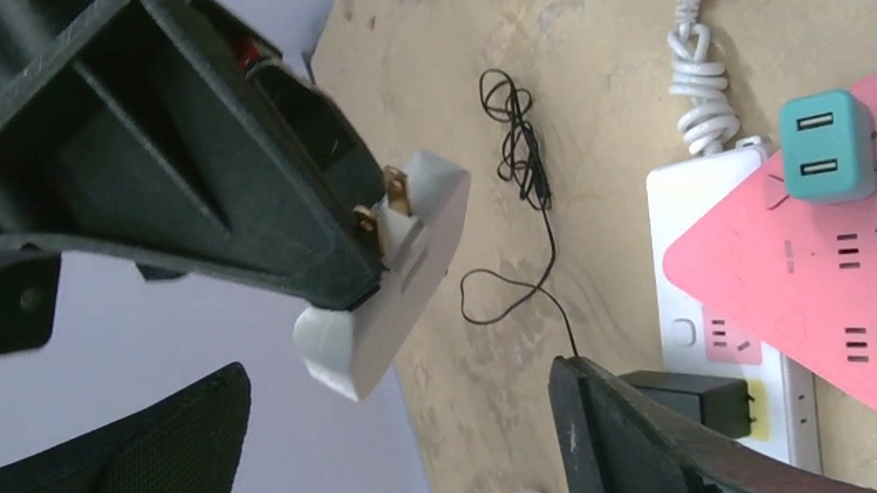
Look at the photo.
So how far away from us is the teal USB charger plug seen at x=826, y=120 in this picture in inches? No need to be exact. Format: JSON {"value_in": 9}
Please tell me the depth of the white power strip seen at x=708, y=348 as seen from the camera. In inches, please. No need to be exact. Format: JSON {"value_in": 14}
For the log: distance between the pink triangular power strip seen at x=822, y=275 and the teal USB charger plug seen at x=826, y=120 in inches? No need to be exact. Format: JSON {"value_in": 3}
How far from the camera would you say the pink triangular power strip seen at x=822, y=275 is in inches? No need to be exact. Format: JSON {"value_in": 11}
